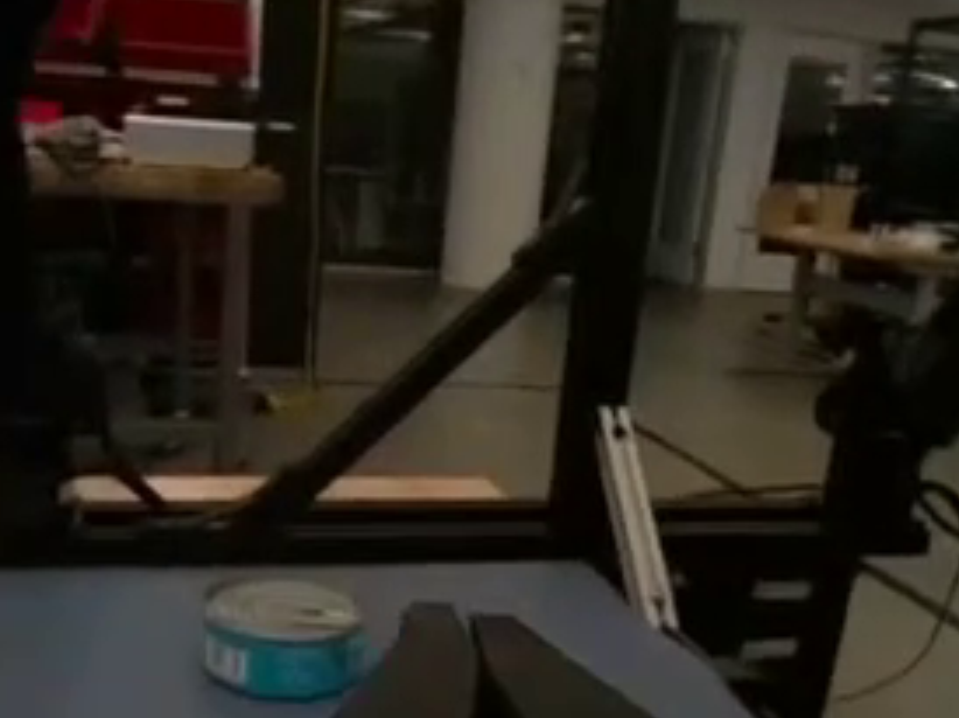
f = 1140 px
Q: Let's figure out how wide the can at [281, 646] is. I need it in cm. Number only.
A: 7.8
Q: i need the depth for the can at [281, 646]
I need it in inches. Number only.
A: 21.7
